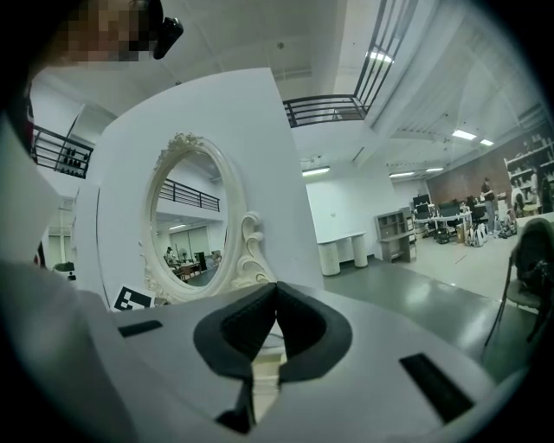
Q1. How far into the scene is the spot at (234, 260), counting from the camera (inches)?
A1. 14.6 inches.

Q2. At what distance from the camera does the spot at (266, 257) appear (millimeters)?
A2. 405 millimeters.

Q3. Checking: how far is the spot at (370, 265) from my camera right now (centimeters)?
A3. 252.0 centimeters.

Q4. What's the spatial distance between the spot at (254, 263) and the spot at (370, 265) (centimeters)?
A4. 319.8 centimeters.

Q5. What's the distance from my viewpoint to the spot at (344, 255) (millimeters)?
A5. 2963 millimeters.

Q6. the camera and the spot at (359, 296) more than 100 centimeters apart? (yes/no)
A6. Yes.

